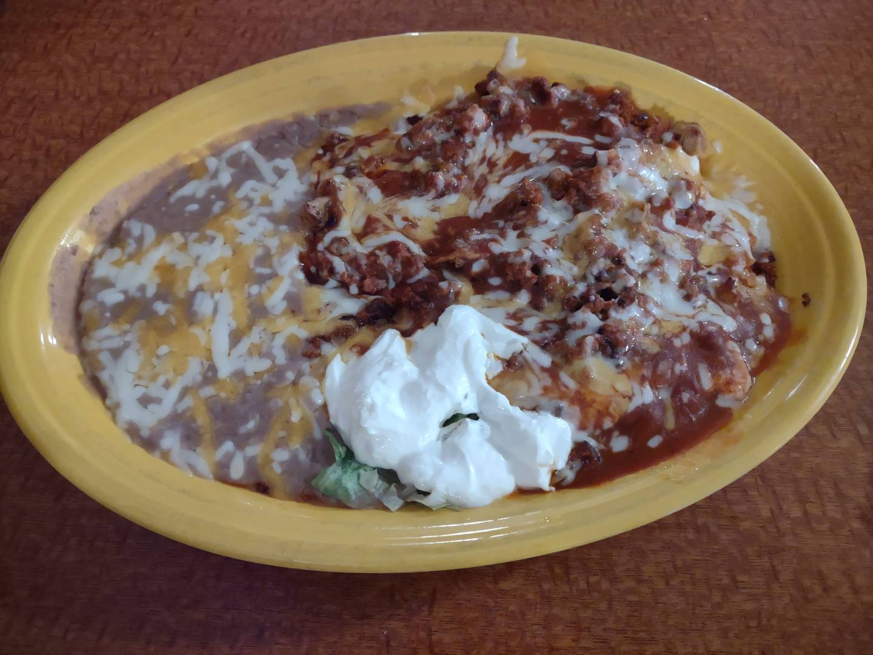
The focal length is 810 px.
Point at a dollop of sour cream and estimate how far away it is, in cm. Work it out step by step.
Pixel: (434, 392)
Edges: (331, 362), (563, 466)
Span in pixels = √((563 - 331)² + (466 - 362)²) = 254 px
Real span ≈ 9.2 cm
Distance from the camera = focal length × real span / span in pixels = 810 × 9.2 / 254 = 29.3 cm
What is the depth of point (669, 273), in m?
0.327
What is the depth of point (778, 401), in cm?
30.1
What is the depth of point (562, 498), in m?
0.288
